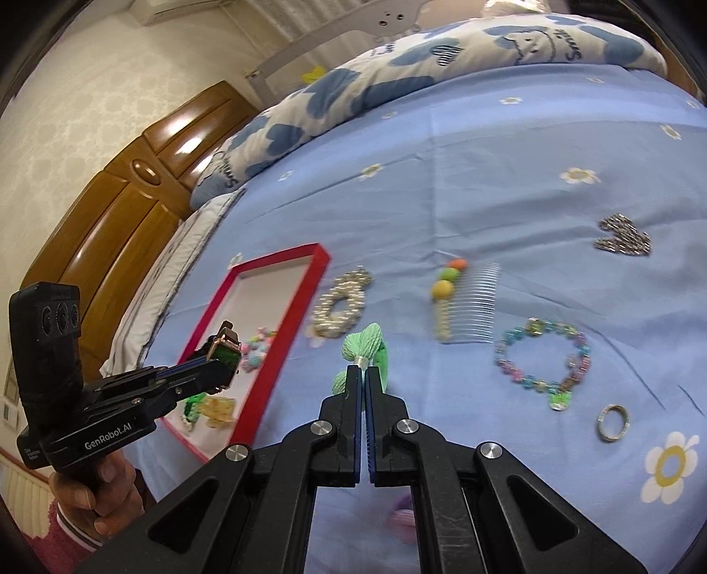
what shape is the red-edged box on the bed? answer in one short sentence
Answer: the box is rectangular.
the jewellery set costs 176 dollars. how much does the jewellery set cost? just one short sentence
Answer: it costs 176 dollars.
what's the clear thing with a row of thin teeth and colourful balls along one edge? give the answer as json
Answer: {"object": "hair comb"}
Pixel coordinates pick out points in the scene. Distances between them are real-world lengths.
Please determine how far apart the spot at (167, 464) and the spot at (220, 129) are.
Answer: 1.613m
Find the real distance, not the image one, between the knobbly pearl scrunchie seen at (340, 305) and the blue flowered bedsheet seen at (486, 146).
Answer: 0.311m
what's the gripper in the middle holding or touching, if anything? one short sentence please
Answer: it's holding a green bow-like thing that looks like a hair accessory.
